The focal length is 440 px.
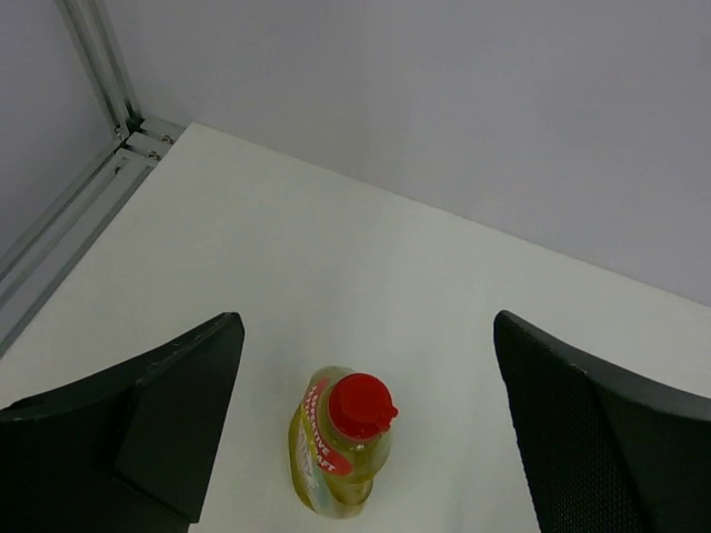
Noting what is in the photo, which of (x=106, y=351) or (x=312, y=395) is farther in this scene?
(x=106, y=351)

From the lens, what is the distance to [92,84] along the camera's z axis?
47.9 centimetres

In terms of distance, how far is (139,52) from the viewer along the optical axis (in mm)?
467

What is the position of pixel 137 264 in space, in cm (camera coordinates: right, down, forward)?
(-22.1, -0.2, 42.5)

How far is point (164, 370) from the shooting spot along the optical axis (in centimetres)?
9.6

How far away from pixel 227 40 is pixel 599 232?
17.25 inches

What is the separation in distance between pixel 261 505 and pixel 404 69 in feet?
1.27

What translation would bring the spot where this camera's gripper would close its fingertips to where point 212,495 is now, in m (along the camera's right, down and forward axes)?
(-0.117, 0.159, 0.186)

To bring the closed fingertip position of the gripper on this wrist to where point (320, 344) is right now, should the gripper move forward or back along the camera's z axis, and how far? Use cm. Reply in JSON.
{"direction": "forward", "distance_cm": 26.4}

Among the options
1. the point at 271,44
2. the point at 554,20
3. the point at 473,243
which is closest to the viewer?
the point at 554,20

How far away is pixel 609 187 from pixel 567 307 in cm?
13.7

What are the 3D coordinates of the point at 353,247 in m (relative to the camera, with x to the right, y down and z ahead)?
(-0.008, -0.022, 0.477)

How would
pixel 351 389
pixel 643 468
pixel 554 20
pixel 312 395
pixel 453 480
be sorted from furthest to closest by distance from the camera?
pixel 453 480 > pixel 554 20 > pixel 312 395 > pixel 351 389 > pixel 643 468

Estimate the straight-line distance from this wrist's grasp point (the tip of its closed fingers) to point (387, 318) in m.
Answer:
0.29

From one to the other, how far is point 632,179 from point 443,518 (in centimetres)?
35.1

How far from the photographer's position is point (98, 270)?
41.6 centimetres

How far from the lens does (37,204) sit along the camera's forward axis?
0.47 meters

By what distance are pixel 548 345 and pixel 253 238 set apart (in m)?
0.39

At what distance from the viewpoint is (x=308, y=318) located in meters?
0.42

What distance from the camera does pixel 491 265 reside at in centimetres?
49.4

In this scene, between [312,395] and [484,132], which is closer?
[312,395]

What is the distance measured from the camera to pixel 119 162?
51.0 cm

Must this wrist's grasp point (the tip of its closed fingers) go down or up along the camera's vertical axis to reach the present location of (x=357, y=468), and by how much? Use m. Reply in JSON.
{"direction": "down", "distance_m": 0.082}

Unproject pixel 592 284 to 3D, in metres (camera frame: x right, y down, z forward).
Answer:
(0.271, 0.021, 0.504)

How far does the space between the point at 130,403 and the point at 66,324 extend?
1.229ft

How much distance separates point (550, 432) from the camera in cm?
10.2

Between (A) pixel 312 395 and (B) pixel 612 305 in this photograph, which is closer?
(A) pixel 312 395
